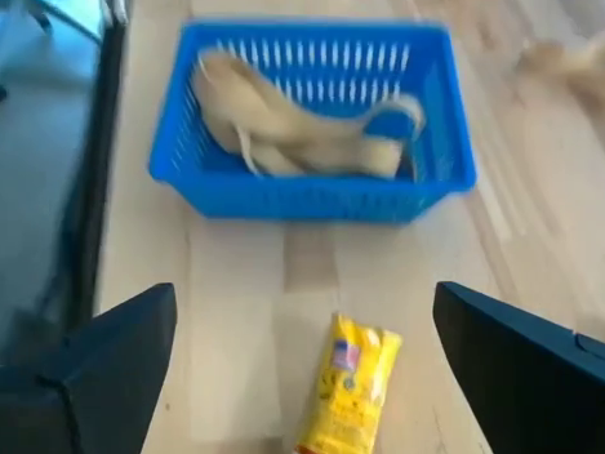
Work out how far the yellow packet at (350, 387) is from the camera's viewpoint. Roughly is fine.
18 cm
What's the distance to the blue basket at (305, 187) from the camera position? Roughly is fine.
19 cm
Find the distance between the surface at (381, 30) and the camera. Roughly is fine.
24 cm
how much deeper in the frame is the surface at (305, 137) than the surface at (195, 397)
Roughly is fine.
5 cm
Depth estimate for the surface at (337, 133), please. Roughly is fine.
25 cm
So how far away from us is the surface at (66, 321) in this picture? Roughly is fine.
21 cm
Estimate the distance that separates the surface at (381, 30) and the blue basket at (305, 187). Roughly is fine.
12 cm
